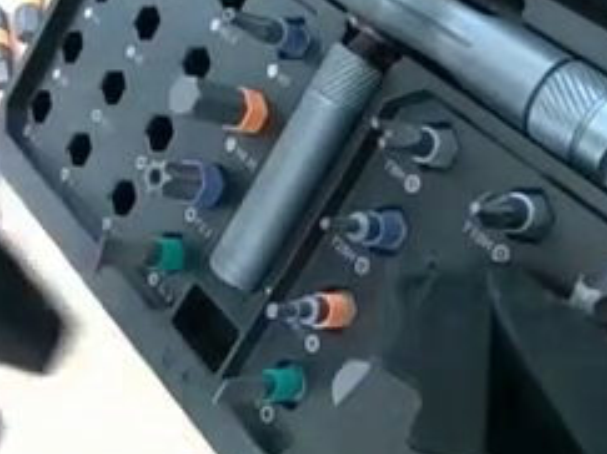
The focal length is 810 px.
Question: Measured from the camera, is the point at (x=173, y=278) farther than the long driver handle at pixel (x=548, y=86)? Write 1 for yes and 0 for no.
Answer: 1

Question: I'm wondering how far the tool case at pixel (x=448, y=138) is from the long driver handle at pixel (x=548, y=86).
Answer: 0.7 inches

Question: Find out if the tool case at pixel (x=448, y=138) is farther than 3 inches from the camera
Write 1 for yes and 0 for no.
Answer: 1

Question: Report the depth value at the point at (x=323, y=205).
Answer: 5.2 inches

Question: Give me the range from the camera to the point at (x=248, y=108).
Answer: 5.5 inches

